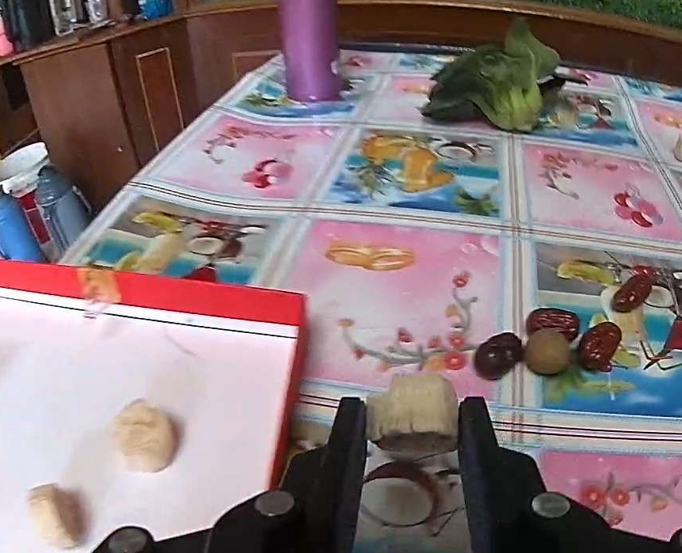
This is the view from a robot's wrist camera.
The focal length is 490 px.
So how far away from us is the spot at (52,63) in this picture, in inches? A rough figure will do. Around 49 in.
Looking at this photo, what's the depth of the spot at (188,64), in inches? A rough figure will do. Estimated at 54 in.
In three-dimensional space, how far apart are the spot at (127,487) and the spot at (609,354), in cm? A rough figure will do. It comes to 24 cm.
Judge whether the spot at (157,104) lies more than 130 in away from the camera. no
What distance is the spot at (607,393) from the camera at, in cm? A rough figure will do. Depth: 21 cm.
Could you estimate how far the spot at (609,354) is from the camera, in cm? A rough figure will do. The spot at (609,354) sits about 21 cm away.
